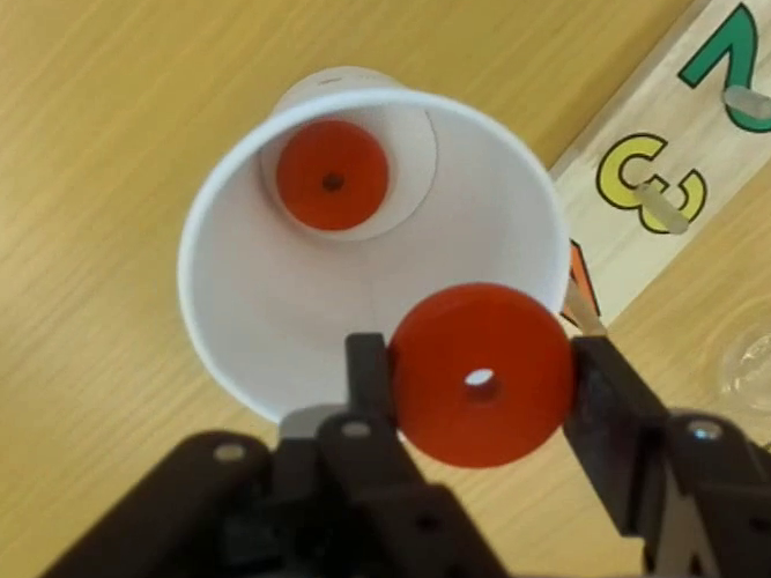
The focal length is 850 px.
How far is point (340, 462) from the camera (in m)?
0.118
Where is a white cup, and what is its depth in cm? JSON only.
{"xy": [290, 284], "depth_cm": 25.6}
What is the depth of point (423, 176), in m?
0.294
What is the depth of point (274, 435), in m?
0.343
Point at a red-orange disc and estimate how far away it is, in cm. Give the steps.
Pixel: (480, 346)
Edges: (472, 283), (492, 466)
Size in pixels = sqrt((492 - 472)^2 + (466 - 283)^2) = 184 px
True size: about 3.5 cm
Depth = focal length * true size / size in pixels = 850 * 3.5 / 184 = 16.2 cm
